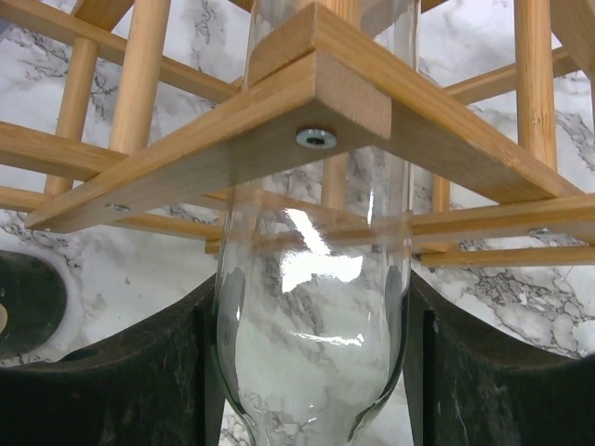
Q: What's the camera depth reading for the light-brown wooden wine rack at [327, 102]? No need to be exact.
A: About 6 centimeters from the camera.
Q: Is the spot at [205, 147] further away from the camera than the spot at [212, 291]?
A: nope
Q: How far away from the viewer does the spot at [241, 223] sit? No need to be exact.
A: I'd estimate 11 centimeters.
